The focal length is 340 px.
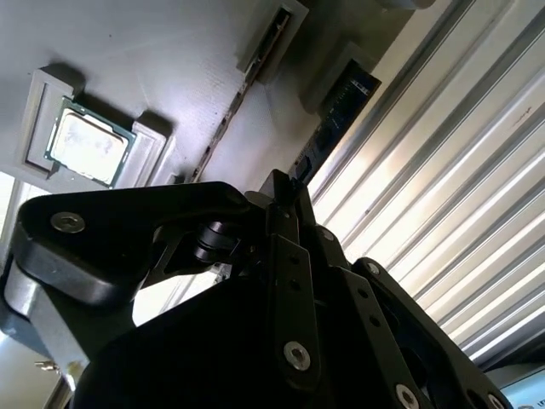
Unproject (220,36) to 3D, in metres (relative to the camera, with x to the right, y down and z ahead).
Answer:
(-0.024, -0.079, 0.157)

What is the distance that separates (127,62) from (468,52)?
170 millimetres

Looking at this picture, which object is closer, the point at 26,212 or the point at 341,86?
the point at 26,212

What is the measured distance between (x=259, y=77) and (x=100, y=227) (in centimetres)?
10.0

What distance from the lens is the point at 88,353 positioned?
0.202ft

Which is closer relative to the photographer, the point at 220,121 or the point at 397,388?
the point at 397,388

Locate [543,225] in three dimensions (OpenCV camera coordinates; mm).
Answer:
(184, 15, 226)

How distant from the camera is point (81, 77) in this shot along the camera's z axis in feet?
0.541

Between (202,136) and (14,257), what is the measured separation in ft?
0.406

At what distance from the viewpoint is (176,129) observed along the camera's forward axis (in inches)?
7.08

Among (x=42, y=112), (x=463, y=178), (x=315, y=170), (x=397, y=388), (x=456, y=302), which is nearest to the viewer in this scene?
(x=397, y=388)

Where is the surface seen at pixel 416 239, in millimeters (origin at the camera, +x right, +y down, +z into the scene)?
(99, 24, 229)

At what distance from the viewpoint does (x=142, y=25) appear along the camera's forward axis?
0.505ft

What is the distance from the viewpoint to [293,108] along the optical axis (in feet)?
0.578

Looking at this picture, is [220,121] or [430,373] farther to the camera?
[220,121]

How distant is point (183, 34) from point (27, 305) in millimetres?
132

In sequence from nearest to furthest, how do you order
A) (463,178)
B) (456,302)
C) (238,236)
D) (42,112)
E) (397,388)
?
1. (397,388)
2. (238,236)
3. (42,112)
4. (463,178)
5. (456,302)

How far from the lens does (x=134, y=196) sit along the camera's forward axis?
9.1 cm

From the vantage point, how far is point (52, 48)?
0.158 meters

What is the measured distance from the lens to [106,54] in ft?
0.525

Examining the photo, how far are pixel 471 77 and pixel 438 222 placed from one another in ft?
0.303

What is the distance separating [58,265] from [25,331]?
2.4 centimetres

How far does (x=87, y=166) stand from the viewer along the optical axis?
6.93 inches
